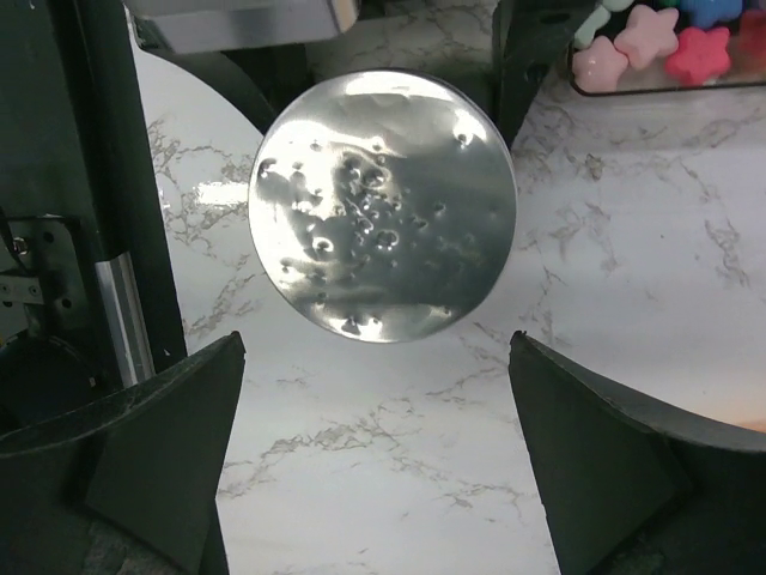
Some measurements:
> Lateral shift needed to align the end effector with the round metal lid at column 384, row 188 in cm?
Right: 0.3cm.
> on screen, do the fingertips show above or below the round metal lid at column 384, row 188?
Below.
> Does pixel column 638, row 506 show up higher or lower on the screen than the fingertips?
Lower.
